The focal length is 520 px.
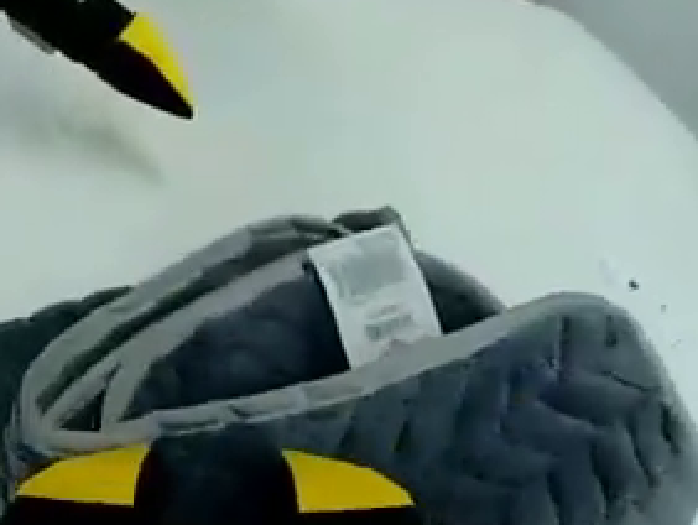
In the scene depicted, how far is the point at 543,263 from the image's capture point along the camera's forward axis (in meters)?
0.31

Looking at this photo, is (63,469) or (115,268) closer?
(63,469)

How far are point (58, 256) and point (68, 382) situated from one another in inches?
3.29

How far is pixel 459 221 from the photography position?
0.30 metres

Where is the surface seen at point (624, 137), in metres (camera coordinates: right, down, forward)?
(0.334, -0.132, 0.545)

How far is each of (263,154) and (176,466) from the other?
0.19 meters

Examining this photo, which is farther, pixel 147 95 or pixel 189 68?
pixel 189 68

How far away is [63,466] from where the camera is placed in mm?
88

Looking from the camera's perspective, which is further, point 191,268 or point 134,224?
point 134,224

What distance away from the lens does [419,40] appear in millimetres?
455

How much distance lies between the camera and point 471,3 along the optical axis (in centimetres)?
62.4

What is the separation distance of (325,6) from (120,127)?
10.47 inches

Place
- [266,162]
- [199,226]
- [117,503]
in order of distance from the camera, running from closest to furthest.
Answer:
1. [117,503]
2. [199,226]
3. [266,162]

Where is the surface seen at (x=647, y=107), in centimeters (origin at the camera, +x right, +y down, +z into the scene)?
(48.1, -21.6, 69.9)

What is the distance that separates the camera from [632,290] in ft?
1.12

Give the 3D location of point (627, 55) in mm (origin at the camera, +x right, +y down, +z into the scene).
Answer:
(1370, -885, 2078)

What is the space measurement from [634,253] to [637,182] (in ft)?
0.45

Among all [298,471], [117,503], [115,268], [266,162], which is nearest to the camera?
[117,503]

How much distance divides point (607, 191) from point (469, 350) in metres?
0.35

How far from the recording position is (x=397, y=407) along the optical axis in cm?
13.1

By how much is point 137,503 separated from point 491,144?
352 mm

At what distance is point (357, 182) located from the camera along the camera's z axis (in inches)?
11.23

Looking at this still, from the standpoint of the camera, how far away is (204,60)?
305 mm
